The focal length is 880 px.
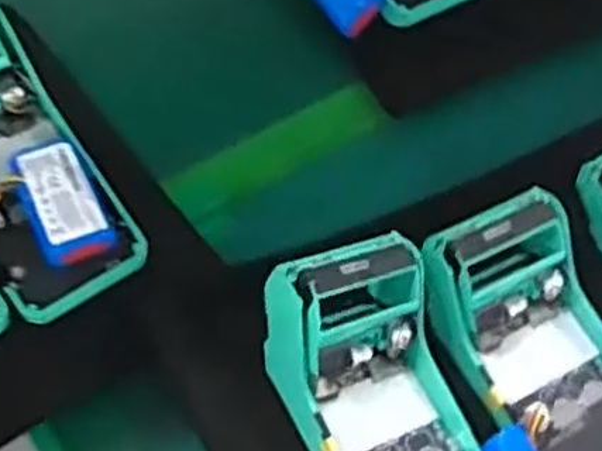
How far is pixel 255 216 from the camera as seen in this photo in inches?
20.41

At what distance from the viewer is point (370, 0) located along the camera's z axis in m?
0.556

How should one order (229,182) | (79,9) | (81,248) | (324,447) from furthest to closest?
(79,9) > (229,182) > (81,248) > (324,447)

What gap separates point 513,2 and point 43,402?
0.393 meters

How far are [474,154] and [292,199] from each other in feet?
0.416

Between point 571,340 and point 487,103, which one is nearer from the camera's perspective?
point 571,340

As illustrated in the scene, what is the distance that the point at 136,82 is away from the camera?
3.108ft

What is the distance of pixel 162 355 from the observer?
437 millimetres

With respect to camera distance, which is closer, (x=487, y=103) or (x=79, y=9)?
(x=487, y=103)

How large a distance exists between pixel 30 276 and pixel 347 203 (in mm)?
182

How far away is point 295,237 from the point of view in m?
0.509

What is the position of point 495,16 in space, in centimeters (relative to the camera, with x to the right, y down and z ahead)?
(13.1, -14.0, 59.1)

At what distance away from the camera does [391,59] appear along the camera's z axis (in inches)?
22.78

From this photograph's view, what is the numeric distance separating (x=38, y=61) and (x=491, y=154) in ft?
0.925

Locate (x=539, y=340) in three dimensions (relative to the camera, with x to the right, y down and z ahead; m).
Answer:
(0.130, 0.063, 0.475)

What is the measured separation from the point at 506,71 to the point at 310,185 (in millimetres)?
165

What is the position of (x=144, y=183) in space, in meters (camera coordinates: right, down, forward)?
(-0.089, -0.024, 0.506)

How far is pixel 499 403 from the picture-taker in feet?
1.439

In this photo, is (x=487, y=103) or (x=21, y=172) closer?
(x=21, y=172)

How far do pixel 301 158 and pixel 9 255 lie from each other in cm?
17.8

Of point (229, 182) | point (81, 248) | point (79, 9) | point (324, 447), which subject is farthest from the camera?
point (79, 9)

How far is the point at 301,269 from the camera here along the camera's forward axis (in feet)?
1.329

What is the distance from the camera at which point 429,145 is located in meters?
0.560
